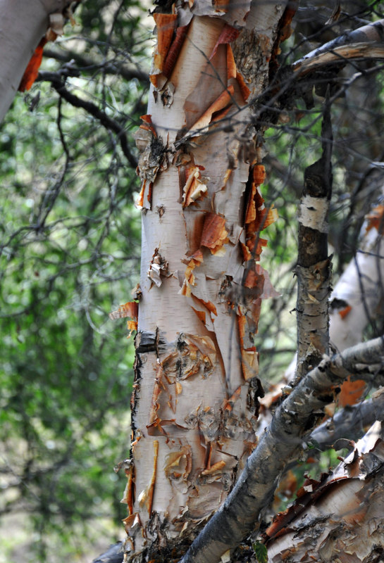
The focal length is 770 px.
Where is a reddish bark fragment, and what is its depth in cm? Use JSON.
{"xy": [163, 37], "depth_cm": 115.1}
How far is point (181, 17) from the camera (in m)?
1.158
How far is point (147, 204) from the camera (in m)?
1.164
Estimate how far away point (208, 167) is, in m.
1.147
